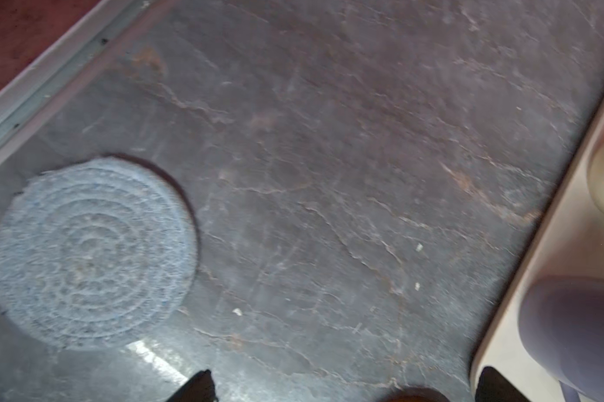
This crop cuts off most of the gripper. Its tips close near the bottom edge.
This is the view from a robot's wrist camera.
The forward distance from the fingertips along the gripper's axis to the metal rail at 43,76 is 137 mm.
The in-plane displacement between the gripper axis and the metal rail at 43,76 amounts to 181 mm left and 79 mm up.
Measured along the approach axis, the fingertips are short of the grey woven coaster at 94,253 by 89 mm.
